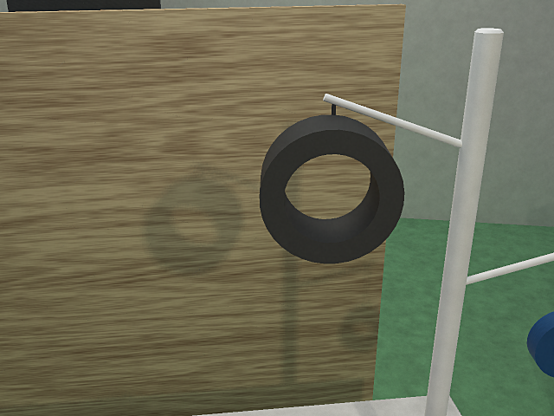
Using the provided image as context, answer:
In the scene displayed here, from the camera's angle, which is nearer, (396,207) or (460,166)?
(396,207)

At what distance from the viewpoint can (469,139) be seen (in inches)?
18.88

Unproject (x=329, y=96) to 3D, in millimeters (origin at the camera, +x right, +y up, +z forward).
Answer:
(43, 91, 473)

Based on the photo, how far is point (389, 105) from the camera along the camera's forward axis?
1000 millimetres

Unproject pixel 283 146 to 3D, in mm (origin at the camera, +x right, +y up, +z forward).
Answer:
(5, 48, 449)

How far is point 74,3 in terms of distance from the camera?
2666mm

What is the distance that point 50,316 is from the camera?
1.065 meters

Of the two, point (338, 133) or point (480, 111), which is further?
point (480, 111)

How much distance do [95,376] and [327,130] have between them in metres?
0.892

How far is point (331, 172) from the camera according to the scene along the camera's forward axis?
1.033m

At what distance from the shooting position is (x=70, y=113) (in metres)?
0.928

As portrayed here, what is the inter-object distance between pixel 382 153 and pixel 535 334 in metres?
0.252

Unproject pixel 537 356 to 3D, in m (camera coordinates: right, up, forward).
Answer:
(0.244, -0.139, 0.549)

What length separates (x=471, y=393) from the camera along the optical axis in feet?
7.029

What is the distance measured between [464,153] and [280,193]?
160 mm

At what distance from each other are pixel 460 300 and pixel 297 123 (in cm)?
22.6

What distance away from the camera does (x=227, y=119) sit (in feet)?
3.177

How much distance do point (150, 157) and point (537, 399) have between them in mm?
1808

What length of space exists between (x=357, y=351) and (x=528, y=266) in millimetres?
711

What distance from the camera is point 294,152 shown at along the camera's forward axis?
44.4 centimetres
